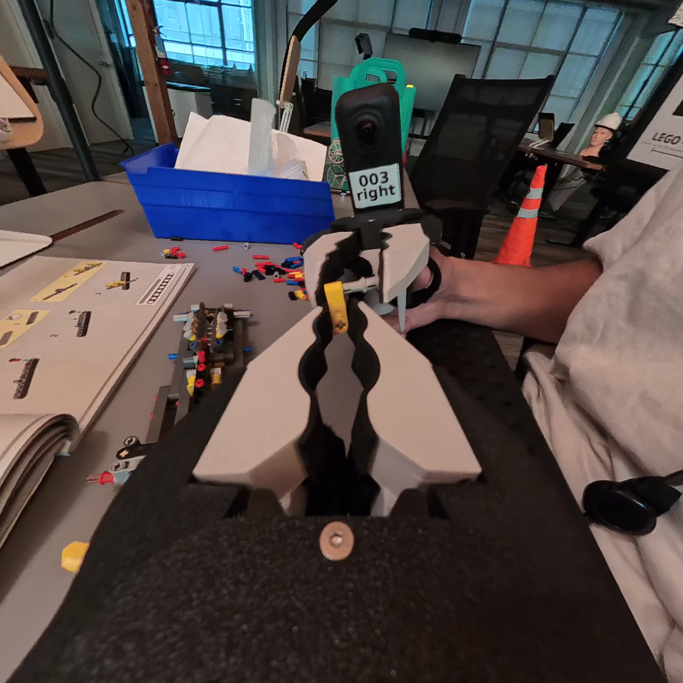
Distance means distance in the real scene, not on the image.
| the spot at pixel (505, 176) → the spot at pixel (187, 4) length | 5.89 metres |
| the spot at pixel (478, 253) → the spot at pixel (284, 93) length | 1.99 metres |
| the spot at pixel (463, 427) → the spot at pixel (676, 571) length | 0.20 metres |
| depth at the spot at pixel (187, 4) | 4.74 metres |
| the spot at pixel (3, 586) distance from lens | 0.14 metres |
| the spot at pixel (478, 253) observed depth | 2.54 metres |
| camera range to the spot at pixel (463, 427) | 0.08 metres |
